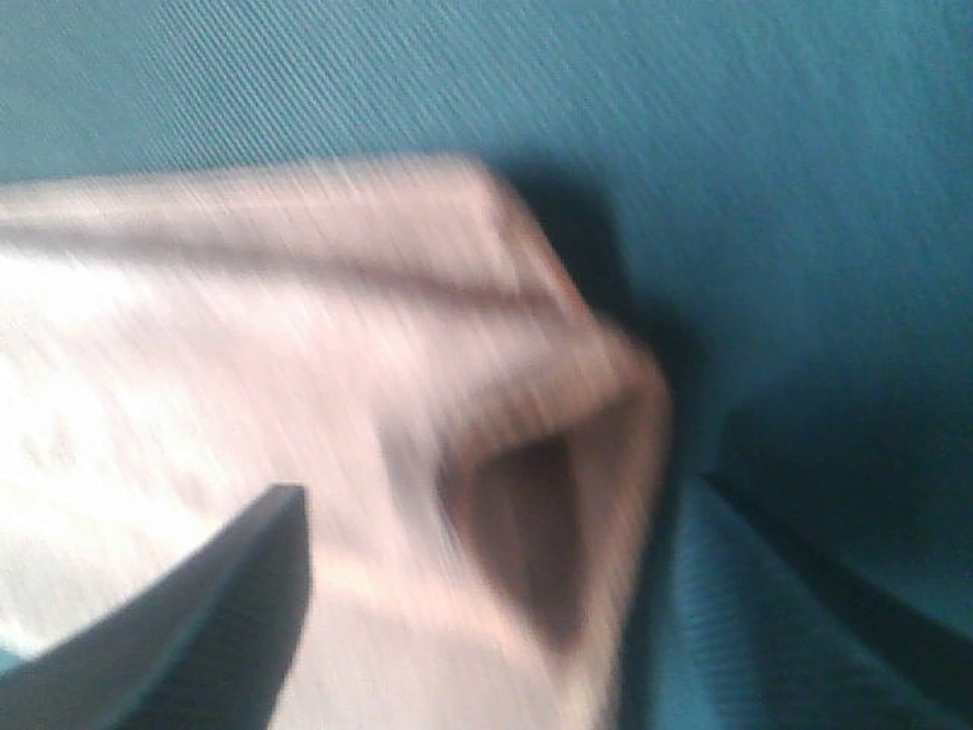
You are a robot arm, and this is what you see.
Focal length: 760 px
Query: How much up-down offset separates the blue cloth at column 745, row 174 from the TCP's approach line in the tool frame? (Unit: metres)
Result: up: 0.054 m
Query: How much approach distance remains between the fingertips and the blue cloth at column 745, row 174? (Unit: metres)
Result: 0.015 m
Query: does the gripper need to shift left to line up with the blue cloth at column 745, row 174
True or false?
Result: false
